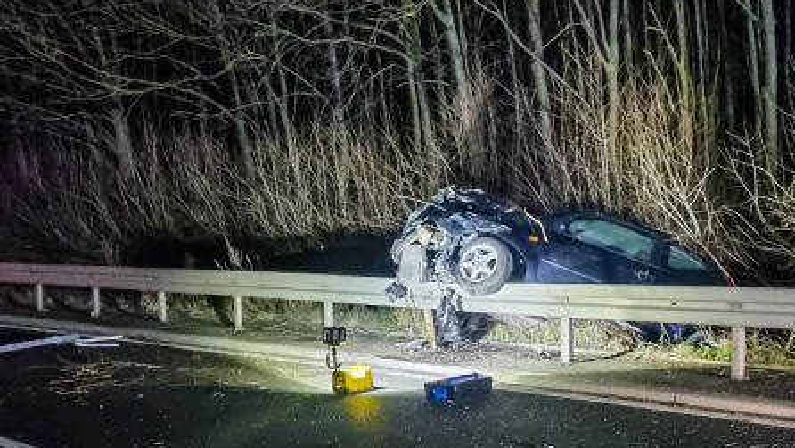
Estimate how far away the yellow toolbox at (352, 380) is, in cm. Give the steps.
Edges: (331, 379), (373, 380)
True size ≈ 38.6 cm
Size in the image = √((373 - 331)² + (380 - 379)²) = 42 px
Focal length ≈ 1040 px
Depth = focal length × true size / size in the image = 1040 × 38.6 / 42 = 955.8 cm
